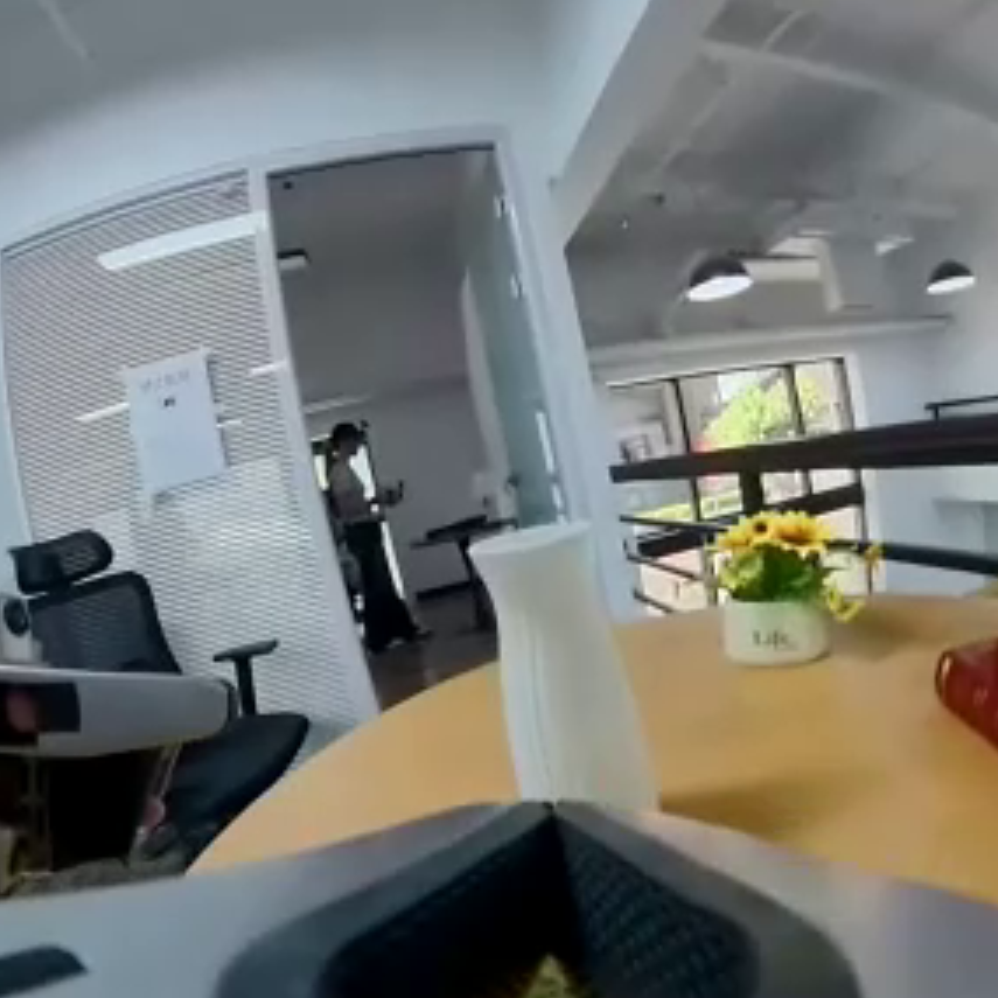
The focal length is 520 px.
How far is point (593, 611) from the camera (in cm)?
30.7
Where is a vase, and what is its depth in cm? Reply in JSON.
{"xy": [558, 670], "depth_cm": 29.8}
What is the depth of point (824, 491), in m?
5.655
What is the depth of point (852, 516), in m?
5.770
